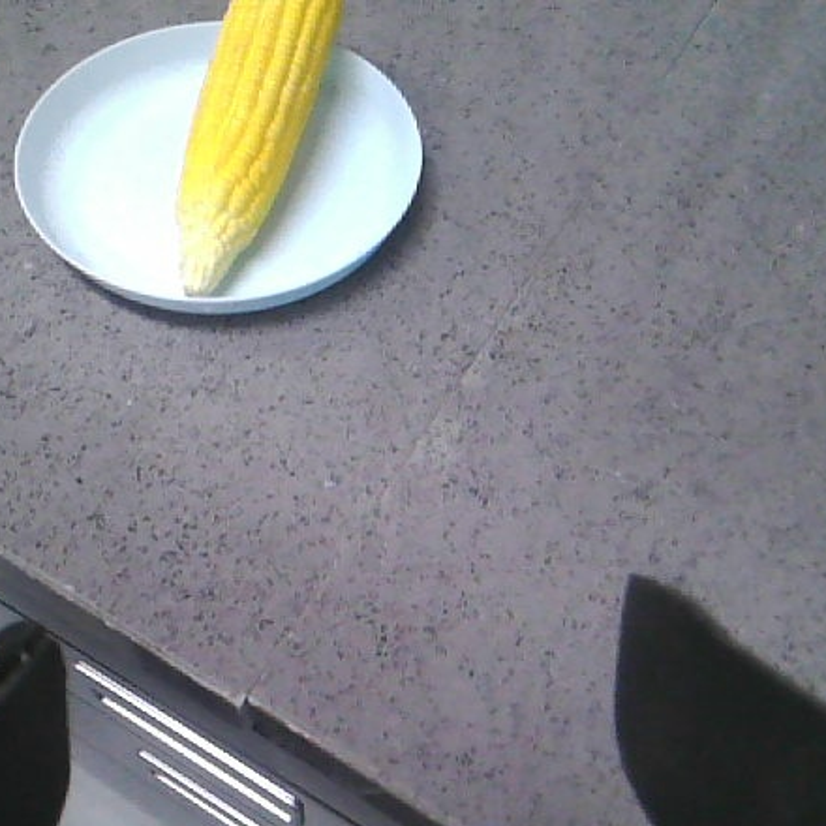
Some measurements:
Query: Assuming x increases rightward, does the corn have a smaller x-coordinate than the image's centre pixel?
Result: yes
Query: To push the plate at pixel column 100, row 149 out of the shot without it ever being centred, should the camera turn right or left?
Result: right
